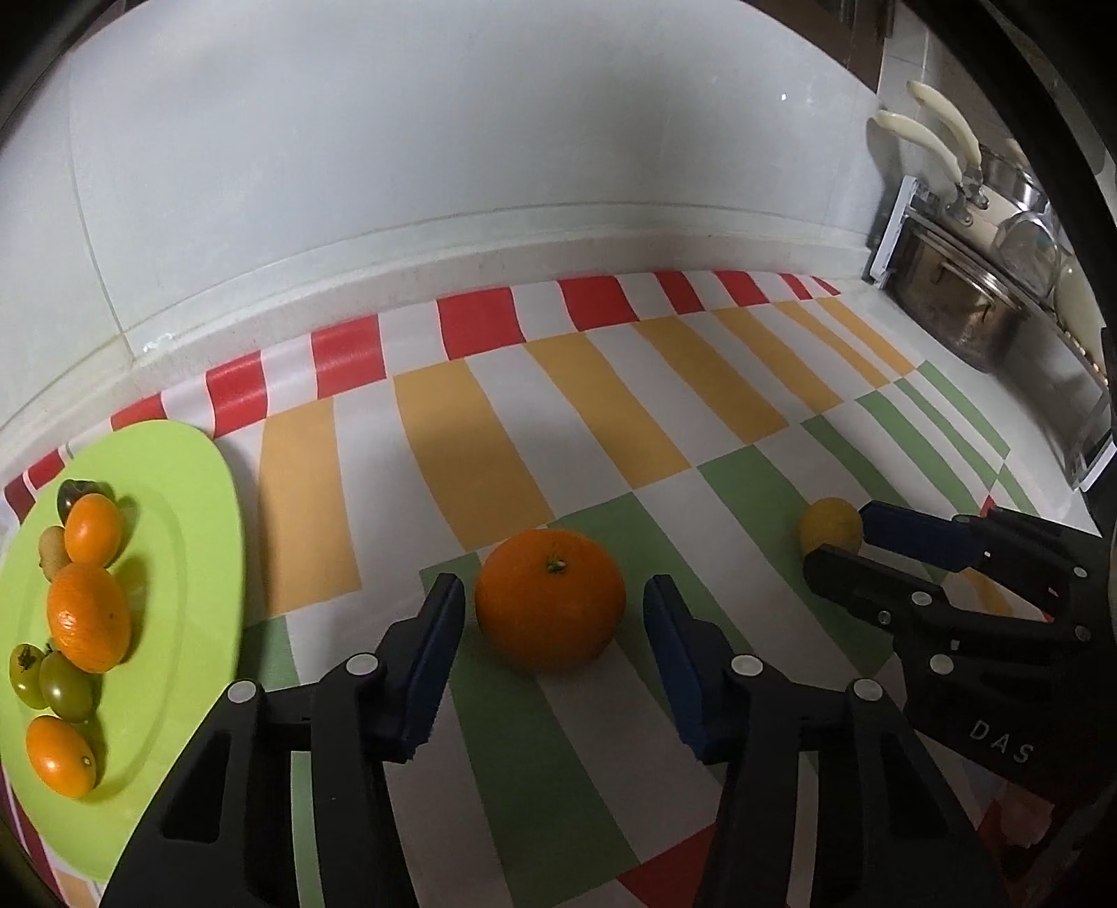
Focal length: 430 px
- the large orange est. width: 4.1 centimeters.
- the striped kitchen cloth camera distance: 18.5 centimeters.
